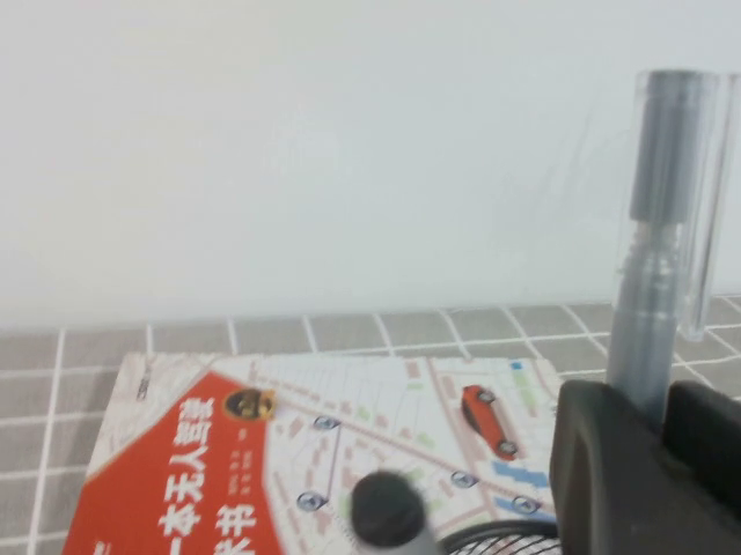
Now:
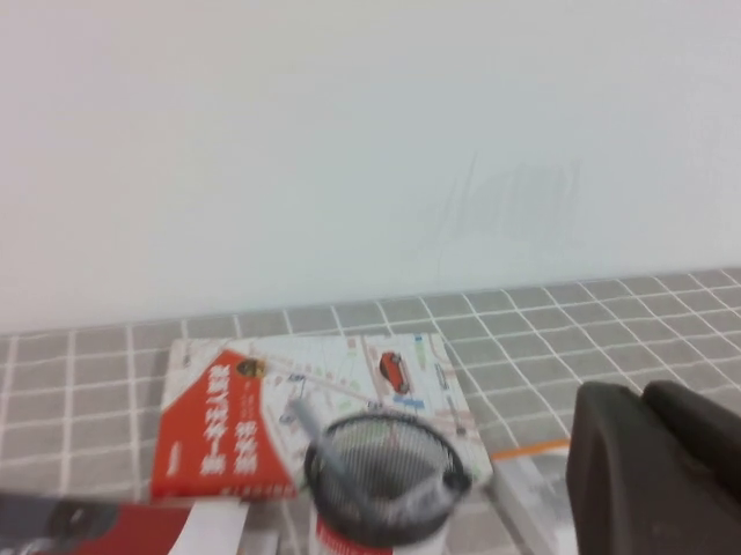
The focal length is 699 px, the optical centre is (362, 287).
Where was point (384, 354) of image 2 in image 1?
[467, 388]
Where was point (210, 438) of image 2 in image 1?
[168, 534]
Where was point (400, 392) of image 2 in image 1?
[502, 456]
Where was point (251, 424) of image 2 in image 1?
[246, 509]
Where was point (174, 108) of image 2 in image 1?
out of view
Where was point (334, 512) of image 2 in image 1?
out of view
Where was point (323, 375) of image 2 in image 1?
[371, 420]
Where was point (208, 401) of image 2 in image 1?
[173, 461]
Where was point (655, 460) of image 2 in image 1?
on the gripper
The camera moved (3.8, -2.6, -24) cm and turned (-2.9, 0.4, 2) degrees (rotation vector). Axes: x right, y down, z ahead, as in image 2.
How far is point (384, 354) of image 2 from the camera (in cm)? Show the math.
Match in image 1: (467, 388)
Lens distortion: small
Without the rotation = (467, 388) rotated by (2.9, -0.4, -2) degrees = (464, 348)
Parallax in x = 464 - 384 = 80 px
Pixels from centre = 464 - 362 = 102 px
Depth = (focal length · move right - pixels from centre · move ahead) / parallax = (699 · 3.8 - 102 · (-24)) / 80 = (2656.2 - (-2448)) / 80 = 5104.2 / 80 = 63.8 cm
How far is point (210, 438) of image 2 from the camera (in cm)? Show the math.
Match in image 1: (168, 534)
Lens distortion: small
Without the rotation = (168, 534) rotated by (2.9, -0.4, -2) degrees = (174, 502)
Parallax in y = 502 - 438 = 64 px
Pixels from centre = 502 - 287 = 215 px
Depth = (focal length · move down - pixels from centre · move ahead) / parallax = (699 · (-2.6) - 215 · (-24)) / 64 = (-1817.4 - (-5160)) / 64 = 3342.6 / 64 = 52.2 cm
